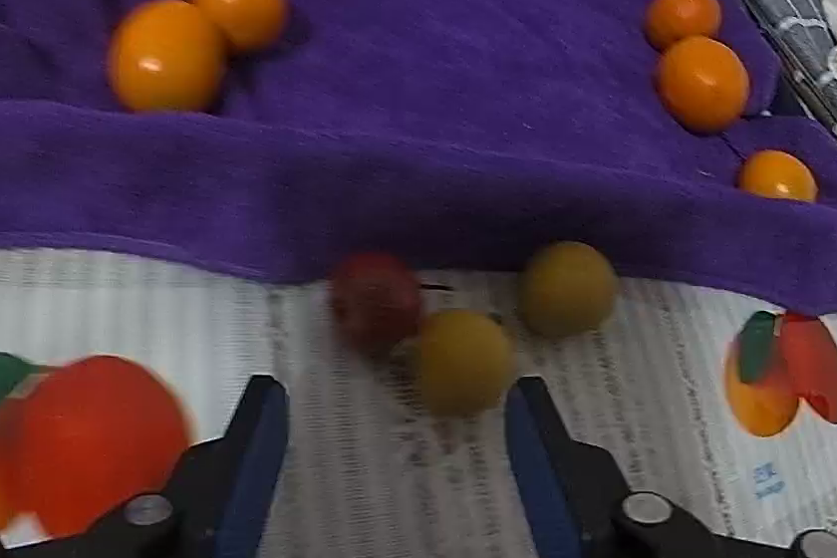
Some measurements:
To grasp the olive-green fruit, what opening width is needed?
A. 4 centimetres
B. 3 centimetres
B
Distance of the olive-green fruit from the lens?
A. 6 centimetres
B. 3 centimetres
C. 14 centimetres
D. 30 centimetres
C
